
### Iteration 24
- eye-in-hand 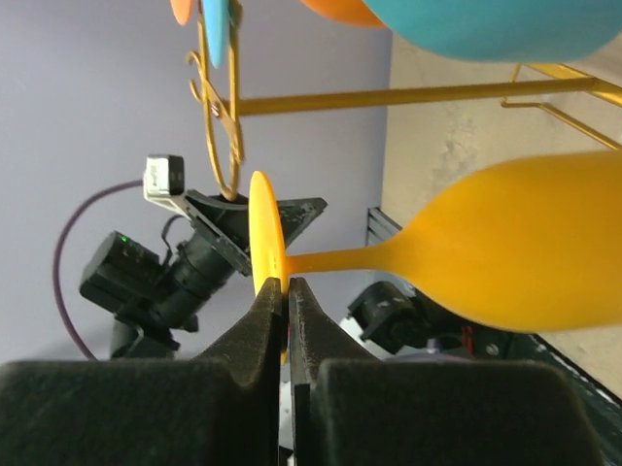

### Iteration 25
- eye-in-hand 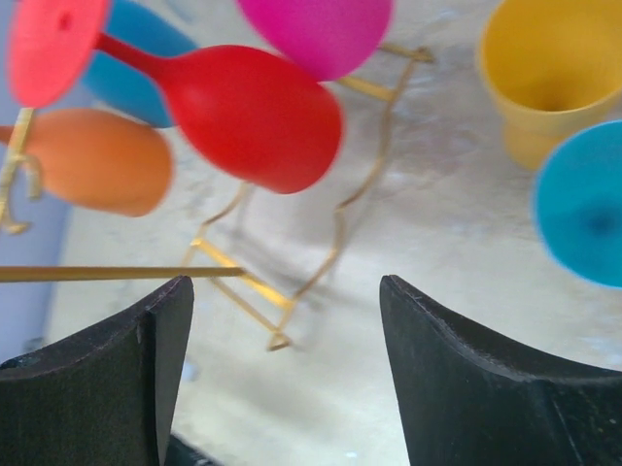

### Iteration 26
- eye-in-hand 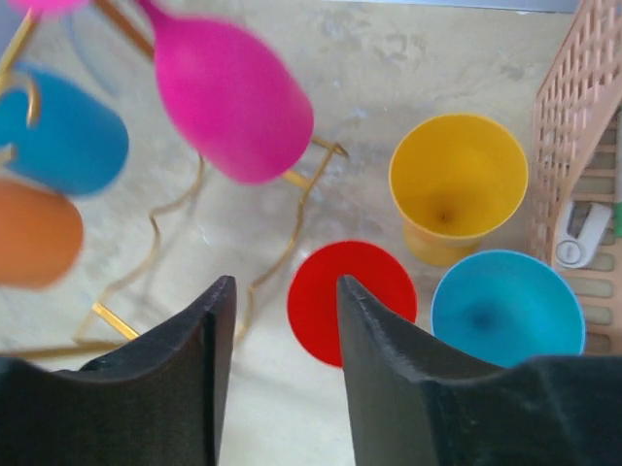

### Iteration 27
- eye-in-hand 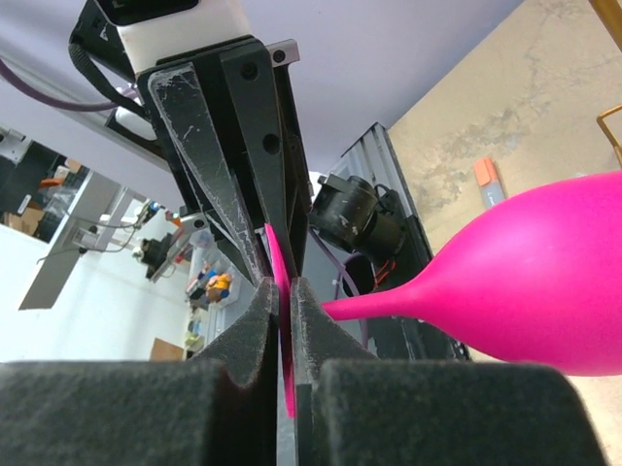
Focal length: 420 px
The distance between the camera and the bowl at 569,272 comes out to 135 millimetres.
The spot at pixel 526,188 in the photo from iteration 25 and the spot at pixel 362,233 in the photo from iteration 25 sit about 160 millimetres from each other.
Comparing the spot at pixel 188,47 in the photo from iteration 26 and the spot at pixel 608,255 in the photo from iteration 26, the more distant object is the spot at pixel 608,255 in the photo from iteration 26.
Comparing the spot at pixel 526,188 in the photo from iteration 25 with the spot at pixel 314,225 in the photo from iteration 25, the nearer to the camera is the spot at pixel 526,188 in the photo from iteration 25.
